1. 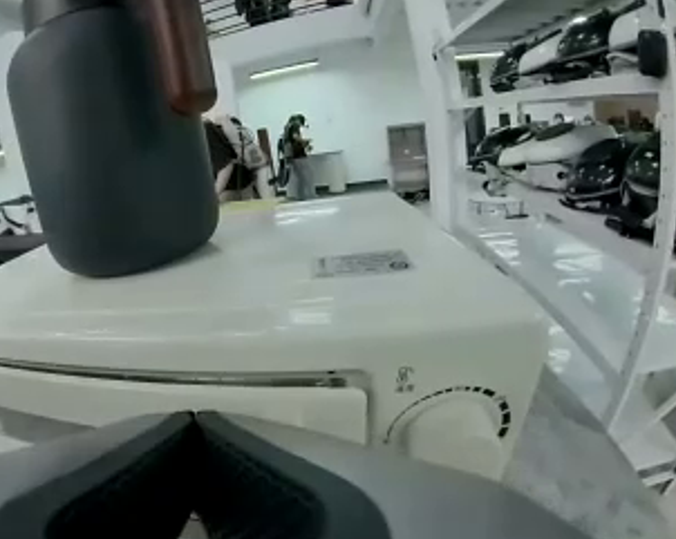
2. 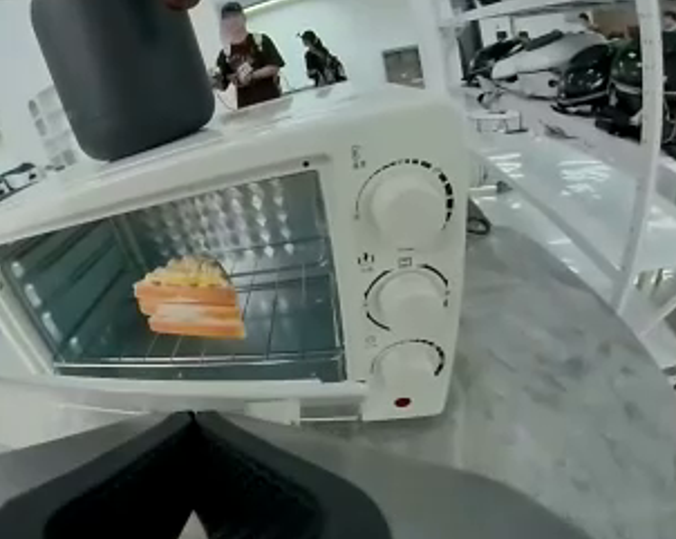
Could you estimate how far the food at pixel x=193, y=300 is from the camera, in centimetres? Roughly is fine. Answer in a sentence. The distance between the lens and the food at pixel x=193, y=300 is 28 centimeters.
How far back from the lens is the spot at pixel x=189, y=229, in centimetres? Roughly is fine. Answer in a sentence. The depth of the spot at pixel x=189, y=229 is 45 centimeters.
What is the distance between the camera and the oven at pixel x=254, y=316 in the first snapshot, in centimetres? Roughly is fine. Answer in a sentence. The camera sees the oven at pixel x=254, y=316 in the first snapshot at a depth of 14 centimeters.
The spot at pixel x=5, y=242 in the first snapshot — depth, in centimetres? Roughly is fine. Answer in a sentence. The spot at pixel x=5, y=242 in the first snapshot has a depth from the camera of 56 centimeters.
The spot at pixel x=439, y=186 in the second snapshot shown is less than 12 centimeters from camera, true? Nope.
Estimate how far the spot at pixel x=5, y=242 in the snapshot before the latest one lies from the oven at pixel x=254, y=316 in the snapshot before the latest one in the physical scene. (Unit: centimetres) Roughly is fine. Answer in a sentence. The estimated distance from the spot at pixel x=5, y=242 in the snapshot before the latest one to the oven at pixel x=254, y=316 in the snapshot before the latest one is 89 centimeters.
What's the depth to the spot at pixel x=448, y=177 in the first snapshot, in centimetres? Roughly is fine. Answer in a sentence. The estimated depth of the spot at pixel x=448, y=177 in the first snapshot from the camera is 267 centimeters.
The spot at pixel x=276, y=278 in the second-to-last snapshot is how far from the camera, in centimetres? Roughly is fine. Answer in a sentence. The camera's distance to the spot at pixel x=276, y=278 in the second-to-last snapshot comes out to 17 centimeters.
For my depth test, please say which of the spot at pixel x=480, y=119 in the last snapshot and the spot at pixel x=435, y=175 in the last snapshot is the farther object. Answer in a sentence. Between the spot at pixel x=480, y=119 in the last snapshot and the spot at pixel x=435, y=175 in the last snapshot, the object deeper in the scene is the spot at pixel x=480, y=119 in the last snapshot.
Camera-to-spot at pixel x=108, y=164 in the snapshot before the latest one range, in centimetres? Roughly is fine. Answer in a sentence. Measured from the camera, the spot at pixel x=108, y=164 in the snapshot before the latest one is 15 centimeters away.
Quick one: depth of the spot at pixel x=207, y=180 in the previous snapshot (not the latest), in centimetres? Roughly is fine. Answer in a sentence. The z-distance from the camera to the spot at pixel x=207, y=180 in the previous snapshot (not the latest) is 20 centimeters.
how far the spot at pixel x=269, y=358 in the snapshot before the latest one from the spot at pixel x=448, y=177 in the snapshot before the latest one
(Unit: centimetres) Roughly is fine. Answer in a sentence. The segment joining the spot at pixel x=269, y=358 in the snapshot before the latest one and the spot at pixel x=448, y=177 in the snapshot before the latest one has a length of 279 centimeters.
